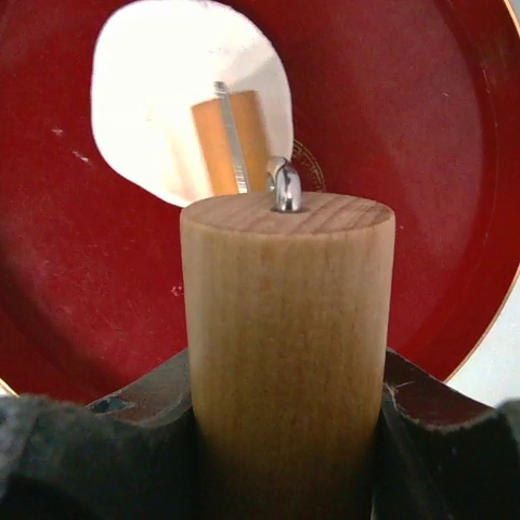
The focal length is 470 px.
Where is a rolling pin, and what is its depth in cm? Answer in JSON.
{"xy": [287, 251], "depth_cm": 6.4}
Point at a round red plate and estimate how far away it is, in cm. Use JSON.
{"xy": [48, 238], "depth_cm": 22.4}
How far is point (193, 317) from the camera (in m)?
0.073
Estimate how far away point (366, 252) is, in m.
0.068
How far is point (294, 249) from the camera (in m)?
0.064
